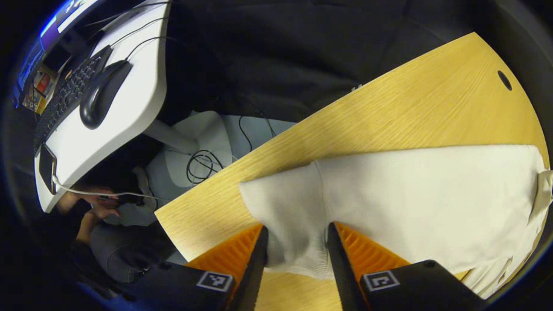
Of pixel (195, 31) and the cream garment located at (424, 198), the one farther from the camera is pixel (195, 31).
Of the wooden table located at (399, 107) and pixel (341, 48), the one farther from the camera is pixel (341, 48).
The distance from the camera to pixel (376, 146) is 150mm.
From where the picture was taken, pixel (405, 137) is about 149mm away.
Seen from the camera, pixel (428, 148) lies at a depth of 144mm.
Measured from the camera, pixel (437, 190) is 135mm away.
